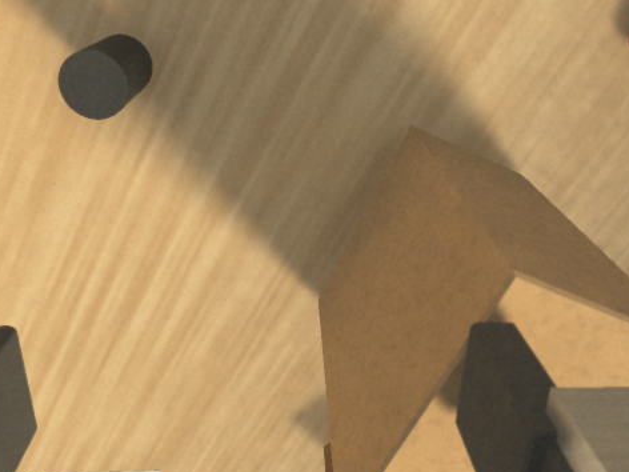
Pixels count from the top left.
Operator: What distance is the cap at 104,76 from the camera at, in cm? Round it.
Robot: 14
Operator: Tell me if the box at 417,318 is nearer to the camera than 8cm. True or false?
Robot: false
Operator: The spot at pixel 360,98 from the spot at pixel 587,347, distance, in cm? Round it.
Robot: 10
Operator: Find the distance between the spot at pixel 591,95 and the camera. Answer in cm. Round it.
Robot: 18
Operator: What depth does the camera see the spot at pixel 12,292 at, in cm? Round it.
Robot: 20
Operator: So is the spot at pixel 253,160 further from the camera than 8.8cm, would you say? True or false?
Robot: true
